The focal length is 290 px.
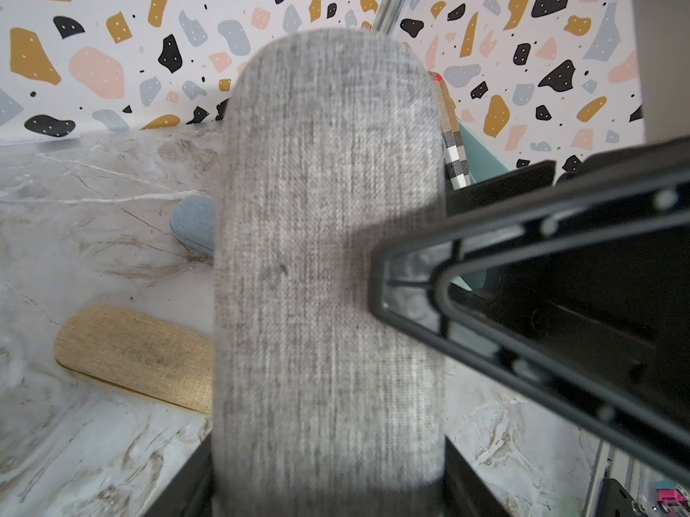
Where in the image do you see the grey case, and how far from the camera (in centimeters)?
(326, 246), 6.9 centimeters

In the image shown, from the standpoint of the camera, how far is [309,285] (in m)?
0.07

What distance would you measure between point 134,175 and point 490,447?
54.9cm

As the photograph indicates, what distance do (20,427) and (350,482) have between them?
0.30m

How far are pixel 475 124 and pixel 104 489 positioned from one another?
0.70 m

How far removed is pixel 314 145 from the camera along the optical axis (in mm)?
72

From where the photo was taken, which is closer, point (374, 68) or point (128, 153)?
point (374, 68)

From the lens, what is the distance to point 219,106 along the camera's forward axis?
49.1 cm

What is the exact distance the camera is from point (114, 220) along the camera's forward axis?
314 millimetres

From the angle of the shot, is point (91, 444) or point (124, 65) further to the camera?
point (124, 65)

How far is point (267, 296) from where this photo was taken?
0.222ft

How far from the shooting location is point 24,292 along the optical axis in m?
0.24

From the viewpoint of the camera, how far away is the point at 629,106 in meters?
0.45

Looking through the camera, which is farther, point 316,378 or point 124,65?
point 124,65

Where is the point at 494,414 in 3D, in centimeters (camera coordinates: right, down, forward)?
(19.3, 19.1, 39.2)

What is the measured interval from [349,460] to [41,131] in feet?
1.69

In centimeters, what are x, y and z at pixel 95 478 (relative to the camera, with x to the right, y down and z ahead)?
(-19.5, 16.0, 20.2)

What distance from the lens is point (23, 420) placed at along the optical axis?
0.657ft
